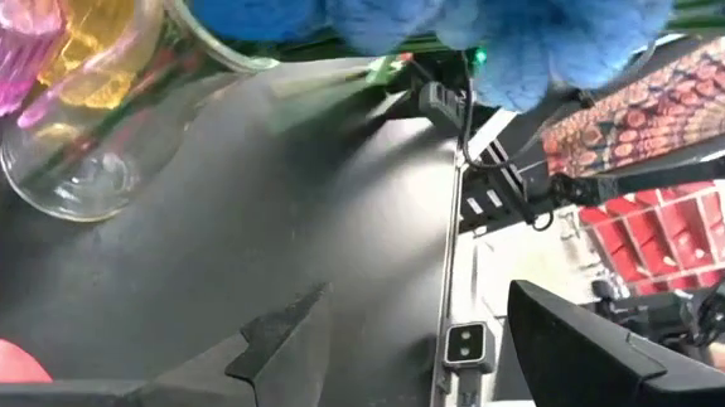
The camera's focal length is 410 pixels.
Measured left/right from the fingertips, the pink vase at (23, 23) sits 15.0 cm to the left.
For the fingertips to be even with the pink vase at (23, 23), the arm must advance 7.6 cm.
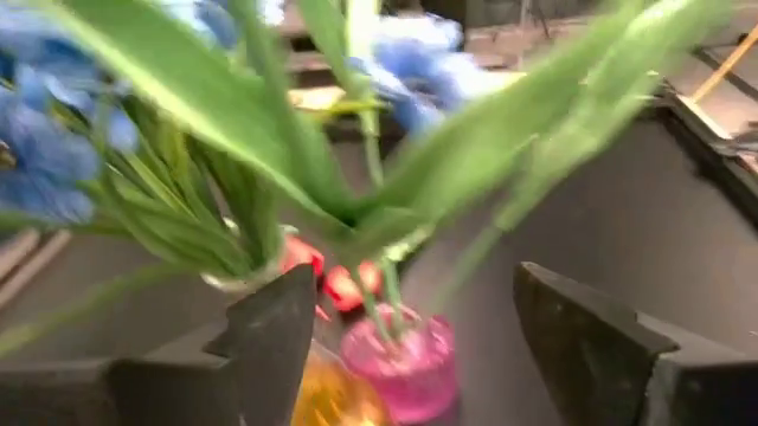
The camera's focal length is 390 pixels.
Measured left/right from the fingertips, the yellow vase at (338, 400) sits 3.2 cm to the left.
For the fingertips to be even with the yellow vase at (338, 400), the arm must advance 3.6 cm.
